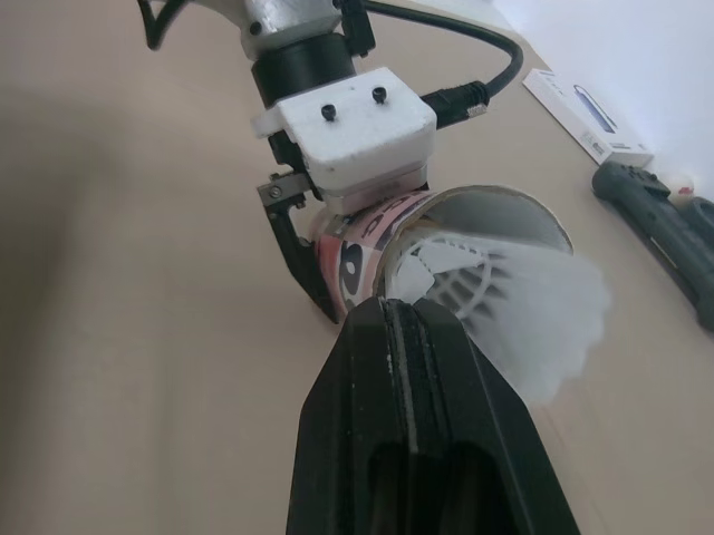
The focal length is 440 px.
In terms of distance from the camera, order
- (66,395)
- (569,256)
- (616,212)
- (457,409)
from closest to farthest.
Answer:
(457,409)
(569,256)
(66,395)
(616,212)

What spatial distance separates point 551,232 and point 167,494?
18.6 centimetres

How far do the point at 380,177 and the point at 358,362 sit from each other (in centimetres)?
9.6

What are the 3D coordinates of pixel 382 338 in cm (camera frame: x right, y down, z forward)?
(0.4, 1.1, 7.2)

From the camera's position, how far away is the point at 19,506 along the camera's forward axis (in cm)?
16.8

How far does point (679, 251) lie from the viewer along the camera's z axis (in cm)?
44.0

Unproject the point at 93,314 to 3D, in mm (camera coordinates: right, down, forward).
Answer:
(-134, 23, 221)

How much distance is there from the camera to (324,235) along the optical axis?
18.8 cm

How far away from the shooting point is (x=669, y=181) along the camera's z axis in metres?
0.567

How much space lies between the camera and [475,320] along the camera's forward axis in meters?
0.149

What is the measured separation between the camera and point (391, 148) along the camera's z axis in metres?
0.142

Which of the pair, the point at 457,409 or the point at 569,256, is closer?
the point at 457,409

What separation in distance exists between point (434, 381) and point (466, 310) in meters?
0.088

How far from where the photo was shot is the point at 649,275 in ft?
1.441

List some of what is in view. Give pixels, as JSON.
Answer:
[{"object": "shuttlecock", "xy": [526, 302]}]

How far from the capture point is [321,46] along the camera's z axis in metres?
0.191

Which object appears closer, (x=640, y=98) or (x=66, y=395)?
(x=66, y=395)

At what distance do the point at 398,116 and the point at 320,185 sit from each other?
0.113ft
